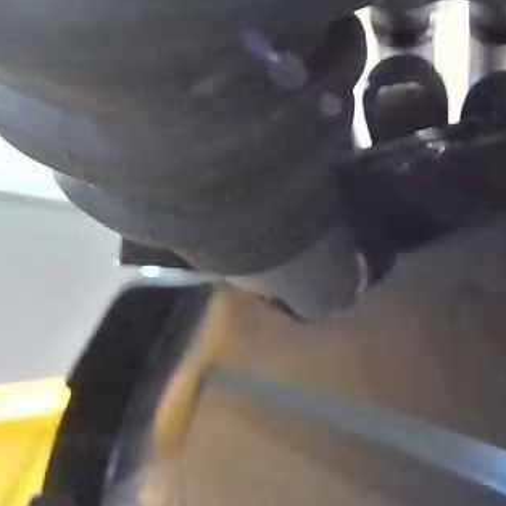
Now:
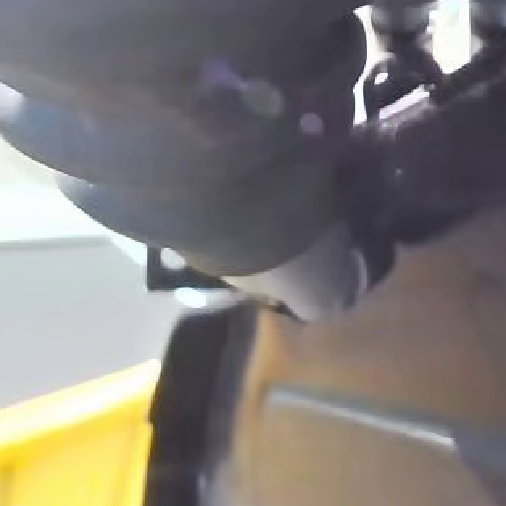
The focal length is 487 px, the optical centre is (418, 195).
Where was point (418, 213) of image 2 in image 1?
moved
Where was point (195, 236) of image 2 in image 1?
on the gripper
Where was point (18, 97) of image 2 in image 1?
on the gripper
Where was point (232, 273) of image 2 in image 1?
on the gripper
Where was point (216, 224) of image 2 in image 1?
on the gripper
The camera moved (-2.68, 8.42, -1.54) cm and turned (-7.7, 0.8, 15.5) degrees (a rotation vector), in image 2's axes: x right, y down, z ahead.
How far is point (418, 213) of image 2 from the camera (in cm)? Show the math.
Match in image 1: it moved, so can't triangulate
Depth ≈ 7.7 cm
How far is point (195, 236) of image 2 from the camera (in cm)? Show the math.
Match in image 1: it moves with the camera, so can't triangulate
Depth ≈ 6.1 cm
